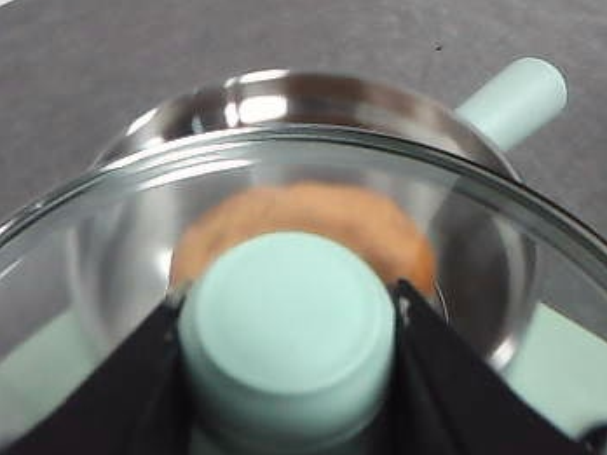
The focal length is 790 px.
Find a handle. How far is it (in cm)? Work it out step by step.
Location: (522, 96)
Endpoints: (495, 77), (536, 129)
Span in the image = √((536 - 495)² + (129 - 77)²) = 66 px
Physical span ≈ 2.9 cm
Distance from the camera = focal length · physical span / span in the image = 790 · 2.9 / 66 = 34.7 cm
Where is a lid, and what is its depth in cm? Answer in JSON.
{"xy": [56, 314], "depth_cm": 17.9}
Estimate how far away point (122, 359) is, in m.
0.097
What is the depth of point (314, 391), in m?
0.101
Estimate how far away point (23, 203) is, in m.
0.462
